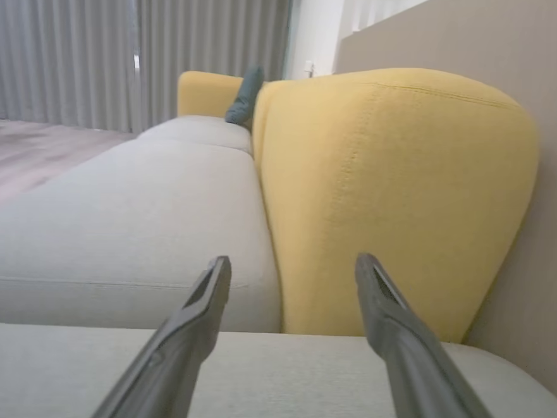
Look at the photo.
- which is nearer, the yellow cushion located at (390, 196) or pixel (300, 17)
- the yellow cushion located at (390, 196)
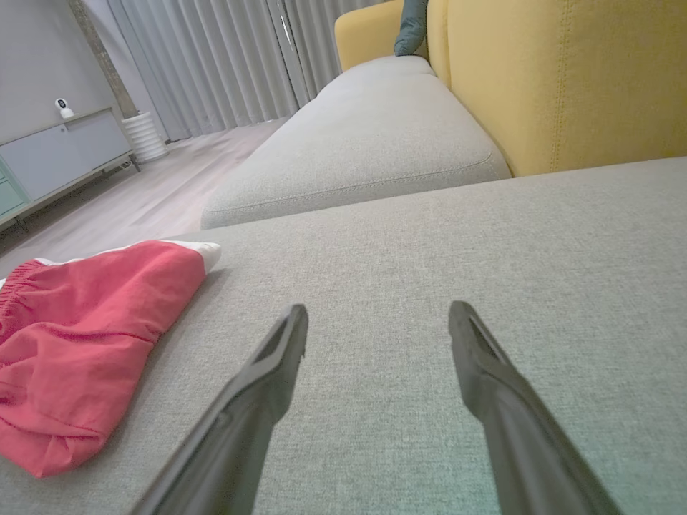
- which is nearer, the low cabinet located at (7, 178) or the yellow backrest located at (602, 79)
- the yellow backrest
